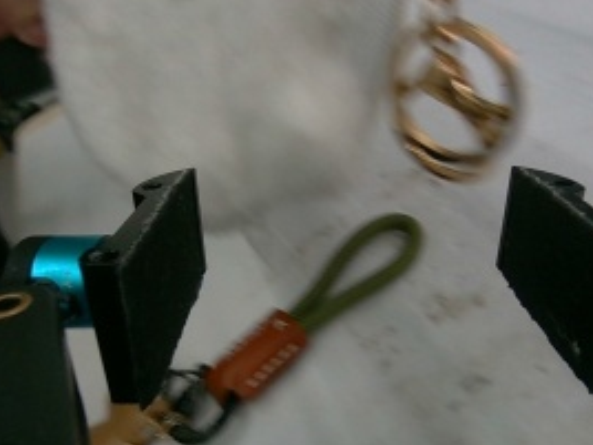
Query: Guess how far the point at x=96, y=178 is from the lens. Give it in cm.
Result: around 34.4 cm
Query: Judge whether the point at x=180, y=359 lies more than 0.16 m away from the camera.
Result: yes
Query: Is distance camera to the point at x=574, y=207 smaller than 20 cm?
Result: yes
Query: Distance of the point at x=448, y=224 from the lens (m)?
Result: around 0.203 m
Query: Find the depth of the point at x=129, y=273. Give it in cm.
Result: around 7.5 cm
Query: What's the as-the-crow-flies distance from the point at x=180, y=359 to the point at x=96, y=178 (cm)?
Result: around 18.9 cm
